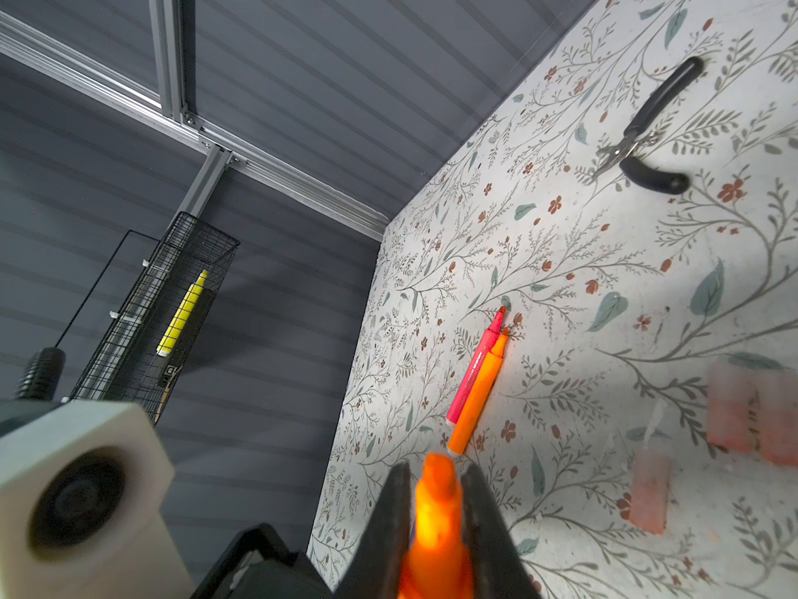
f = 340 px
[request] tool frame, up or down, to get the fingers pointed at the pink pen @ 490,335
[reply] down
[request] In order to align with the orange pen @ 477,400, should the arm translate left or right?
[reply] right
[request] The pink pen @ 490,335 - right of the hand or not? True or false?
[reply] true
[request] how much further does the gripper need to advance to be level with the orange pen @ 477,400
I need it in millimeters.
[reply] roughly 175 millimeters
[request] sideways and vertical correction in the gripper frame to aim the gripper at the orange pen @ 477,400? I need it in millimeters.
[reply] right 39 millimeters, then down 137 millimeters
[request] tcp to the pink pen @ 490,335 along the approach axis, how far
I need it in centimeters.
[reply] roughly 21.0 centimeters
